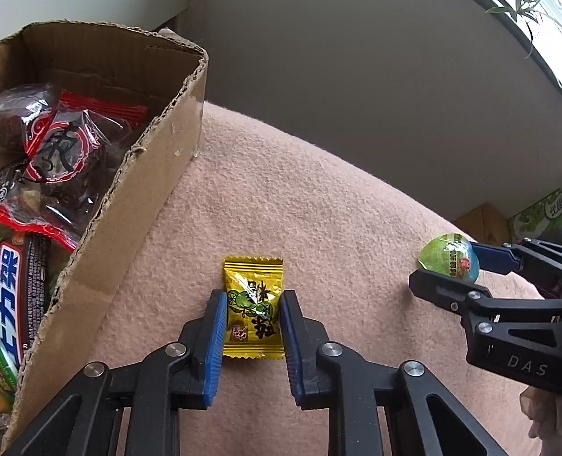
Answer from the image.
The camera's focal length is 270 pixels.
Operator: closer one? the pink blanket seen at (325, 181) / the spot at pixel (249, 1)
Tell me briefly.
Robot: The pink blanket seen at (325, 181), I think.
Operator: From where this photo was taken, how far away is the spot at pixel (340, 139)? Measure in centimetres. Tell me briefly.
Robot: I'd say 68.5 cm.
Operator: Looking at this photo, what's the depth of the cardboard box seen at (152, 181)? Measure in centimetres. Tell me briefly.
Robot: 9.2 cm from the camera.
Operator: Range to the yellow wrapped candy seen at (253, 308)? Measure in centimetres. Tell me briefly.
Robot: Somewhere near 11.8 cm.
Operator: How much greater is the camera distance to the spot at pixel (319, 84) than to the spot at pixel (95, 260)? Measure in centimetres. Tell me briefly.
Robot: Estimated 48.4 cm.
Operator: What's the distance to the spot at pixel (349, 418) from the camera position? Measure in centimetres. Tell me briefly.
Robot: Somewhere near 5.1 cm.
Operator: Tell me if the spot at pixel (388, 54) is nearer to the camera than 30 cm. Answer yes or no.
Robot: No.
